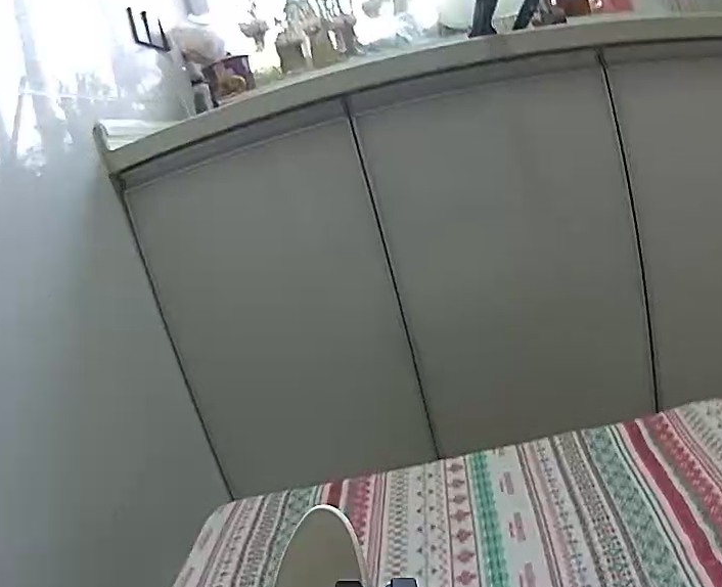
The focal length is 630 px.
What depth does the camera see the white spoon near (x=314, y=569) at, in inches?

4.7 inches

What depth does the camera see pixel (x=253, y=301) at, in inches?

41.4 inches

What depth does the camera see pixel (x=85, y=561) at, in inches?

26.8 inches

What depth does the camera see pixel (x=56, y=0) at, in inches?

36.3 inches

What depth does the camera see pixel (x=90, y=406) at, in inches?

31.4 inches

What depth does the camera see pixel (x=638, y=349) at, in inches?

39.5 inches

